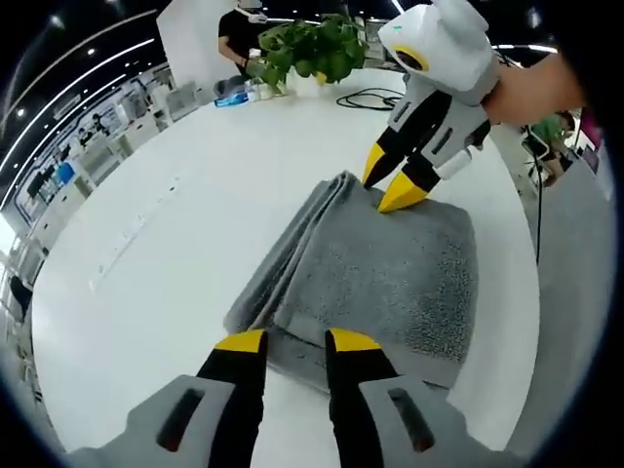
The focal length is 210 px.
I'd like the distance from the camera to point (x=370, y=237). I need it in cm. approx. 16.1cm
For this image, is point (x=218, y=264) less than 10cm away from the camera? no
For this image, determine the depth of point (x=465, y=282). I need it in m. approx. 0.126m
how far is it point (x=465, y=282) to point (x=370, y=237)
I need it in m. approx. 0.091m
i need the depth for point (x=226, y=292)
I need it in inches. approx. 7.3in
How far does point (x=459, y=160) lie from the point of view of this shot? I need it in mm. approx. 115mm
